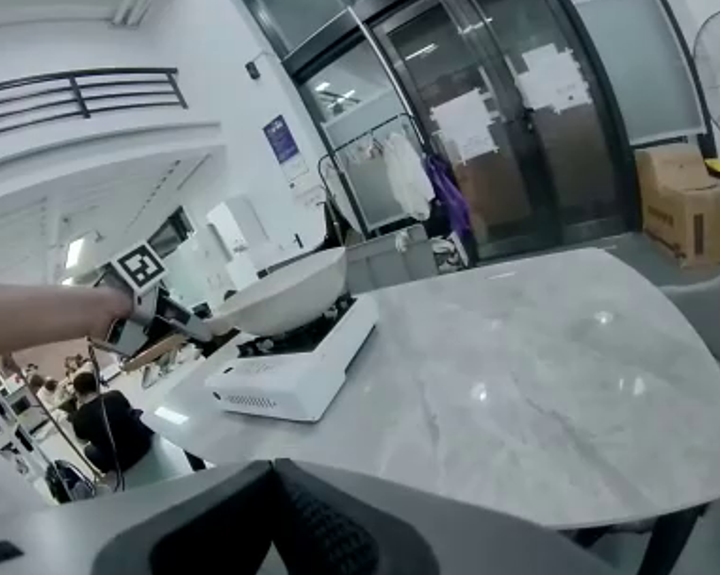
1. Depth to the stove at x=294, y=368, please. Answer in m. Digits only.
0.42
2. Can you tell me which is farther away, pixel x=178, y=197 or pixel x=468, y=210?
pixel x=178, y=197
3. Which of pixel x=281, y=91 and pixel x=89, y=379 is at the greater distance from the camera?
pixel x=281, y=91
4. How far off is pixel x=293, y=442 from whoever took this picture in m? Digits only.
0.38
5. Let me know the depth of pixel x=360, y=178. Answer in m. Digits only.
3.08
